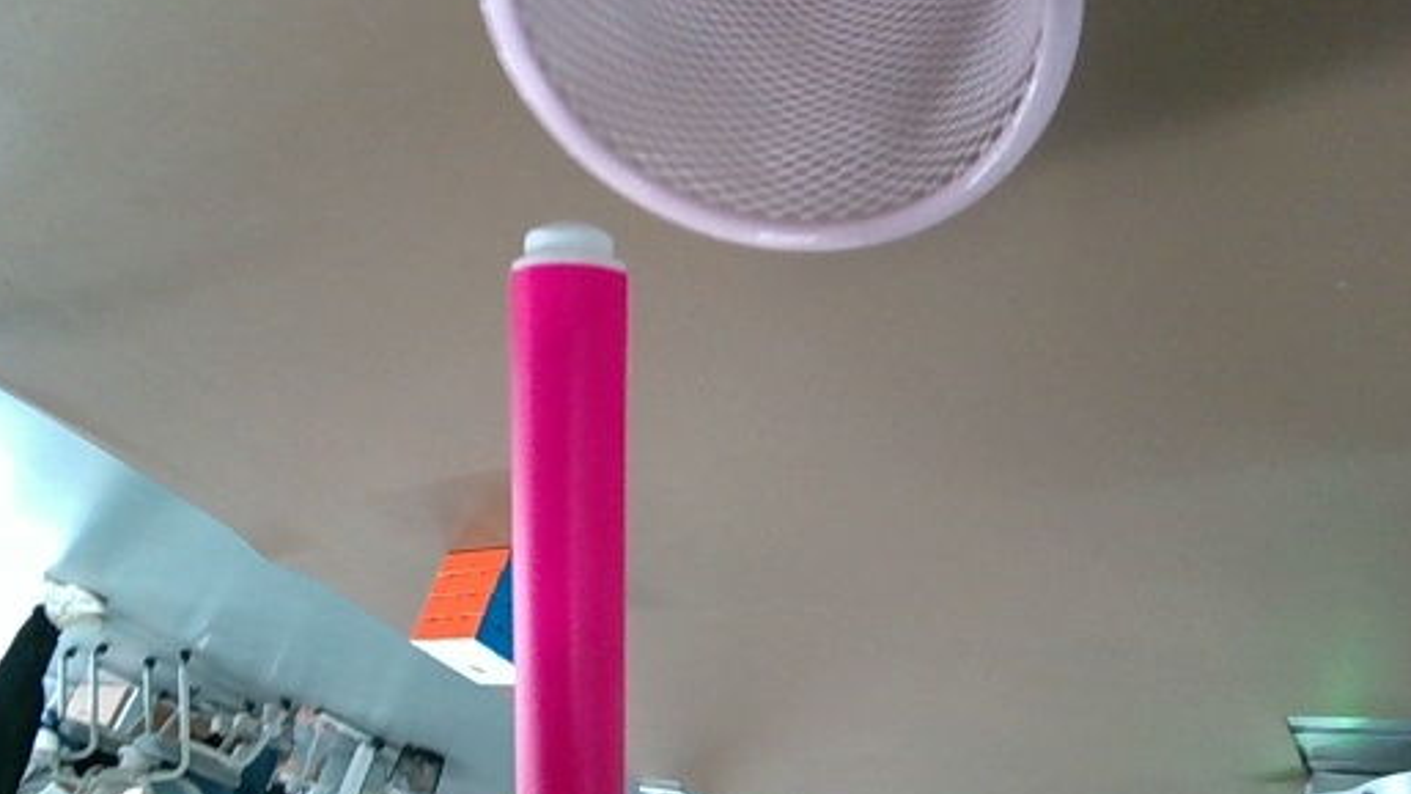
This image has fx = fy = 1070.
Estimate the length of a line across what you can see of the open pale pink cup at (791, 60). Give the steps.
Physical size ~ 9.4 cm
Endpoints: (500, 60), (1074, 60)
Apparent size = 1074 - 500 = 574 px
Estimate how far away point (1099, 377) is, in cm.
34.9
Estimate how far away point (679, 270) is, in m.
0.360
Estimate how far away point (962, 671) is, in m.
0.600
